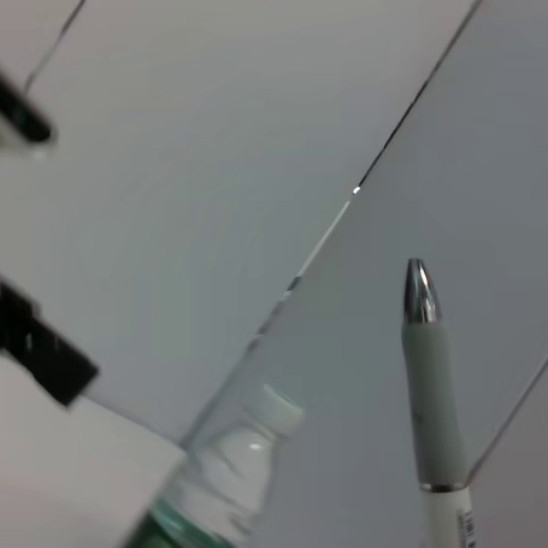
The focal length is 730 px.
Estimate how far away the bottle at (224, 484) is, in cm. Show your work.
Real span ~ 5.2 cm
Edges: (188, 460), (262, 511)
Apparent span = sqrt((262 - 188)**2 + (511 - 460)**2) = 90 px
Distance from the camera = focal length * real span / apparent span = 730 * 5.2 / 90 = 42.2 cm
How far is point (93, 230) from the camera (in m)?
0.823
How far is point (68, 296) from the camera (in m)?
0.832
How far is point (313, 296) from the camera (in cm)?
89.1
